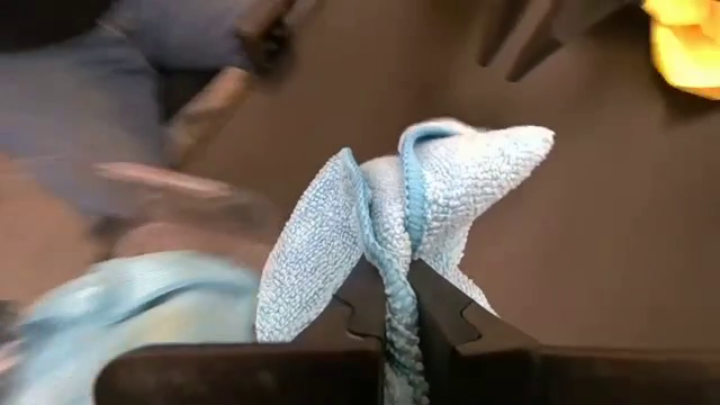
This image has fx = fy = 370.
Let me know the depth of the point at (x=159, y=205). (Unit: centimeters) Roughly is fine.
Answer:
Roughly 32 cm.
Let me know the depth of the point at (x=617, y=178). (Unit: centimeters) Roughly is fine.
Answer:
Roughly 30 cm.
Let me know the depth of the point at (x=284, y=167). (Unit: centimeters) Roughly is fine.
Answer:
Roughly 32 cm.
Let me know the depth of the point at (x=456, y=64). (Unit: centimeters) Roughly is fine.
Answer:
Roughly 34 cm.
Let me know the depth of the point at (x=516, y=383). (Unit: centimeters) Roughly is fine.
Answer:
Roughly 4 cm.
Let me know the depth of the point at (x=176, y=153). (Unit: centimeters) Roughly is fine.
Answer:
Roughly 33 cm.
